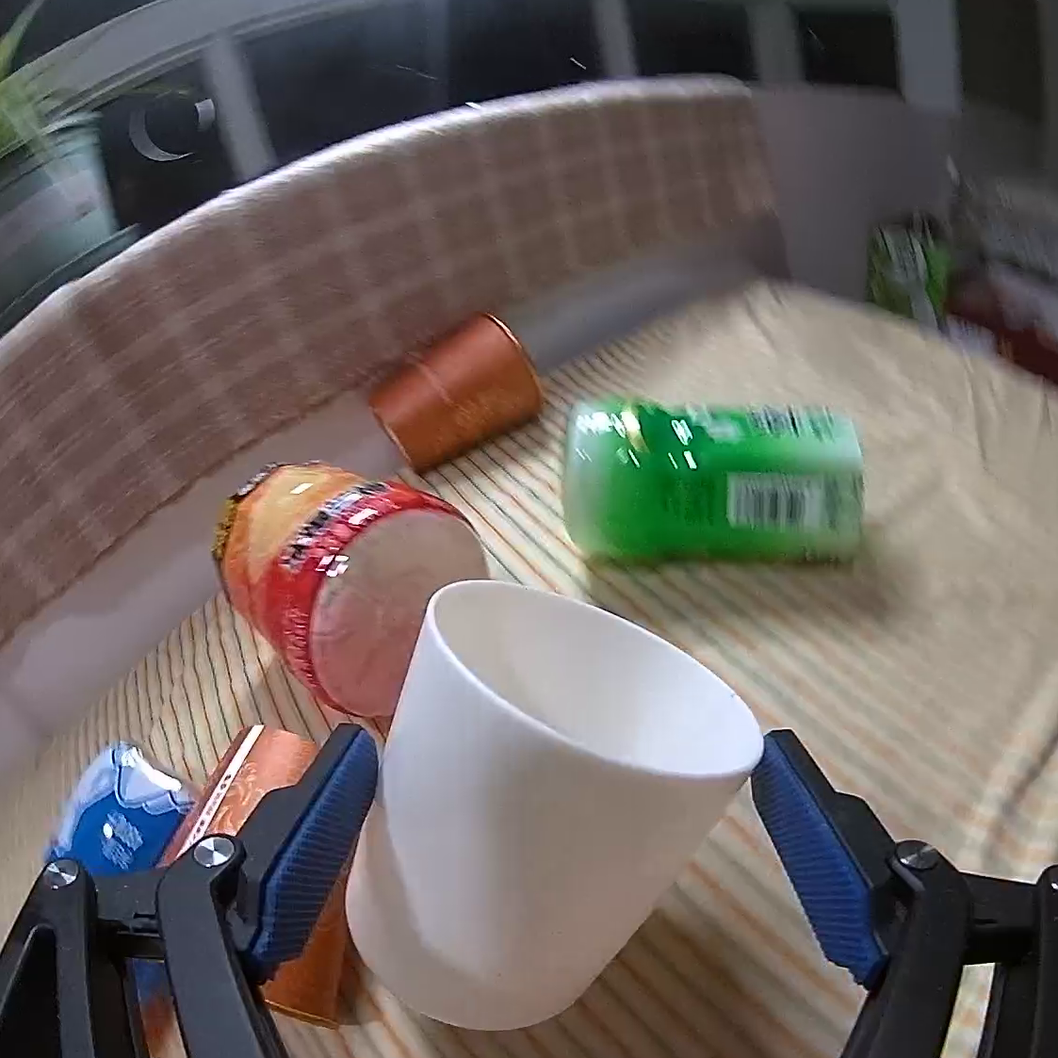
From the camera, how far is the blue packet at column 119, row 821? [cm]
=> around 13.8 centimetres
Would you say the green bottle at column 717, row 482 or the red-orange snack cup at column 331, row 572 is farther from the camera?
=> the green bottle
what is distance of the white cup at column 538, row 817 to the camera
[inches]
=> around 3.3 inches
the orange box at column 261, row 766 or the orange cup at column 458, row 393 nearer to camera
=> the orange box
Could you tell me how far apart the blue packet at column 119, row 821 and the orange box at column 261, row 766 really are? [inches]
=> around 2.4 inches
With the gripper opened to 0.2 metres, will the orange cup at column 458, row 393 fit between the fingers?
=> yes
